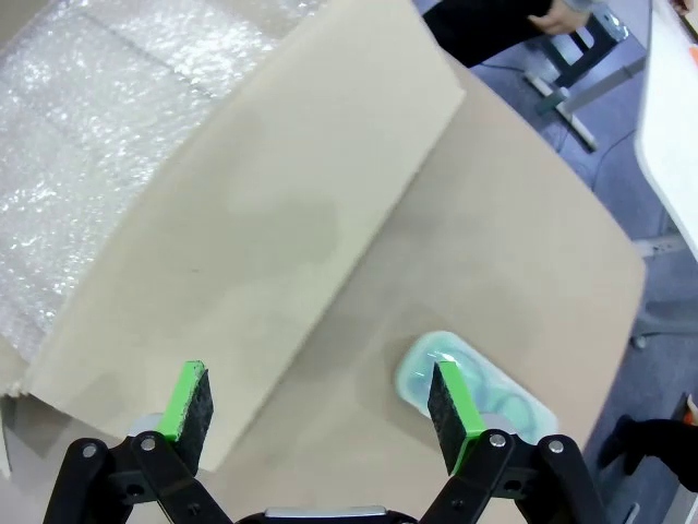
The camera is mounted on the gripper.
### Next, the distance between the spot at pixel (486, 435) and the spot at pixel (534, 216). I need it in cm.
30.2cm

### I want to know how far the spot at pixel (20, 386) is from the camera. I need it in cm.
13.6cm

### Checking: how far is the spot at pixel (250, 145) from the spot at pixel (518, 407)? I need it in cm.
28.0cm

